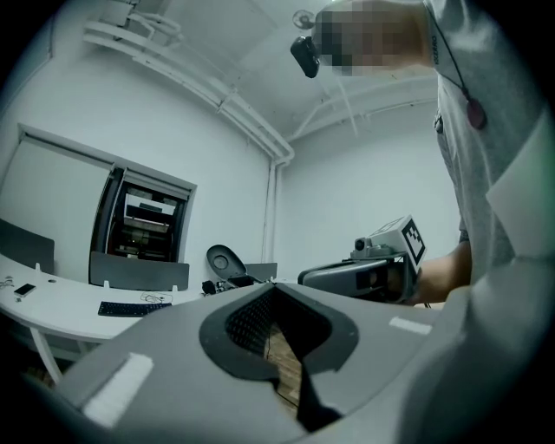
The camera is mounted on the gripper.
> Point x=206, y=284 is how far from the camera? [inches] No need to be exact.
35 in.
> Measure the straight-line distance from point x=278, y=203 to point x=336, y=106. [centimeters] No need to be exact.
189 cm.
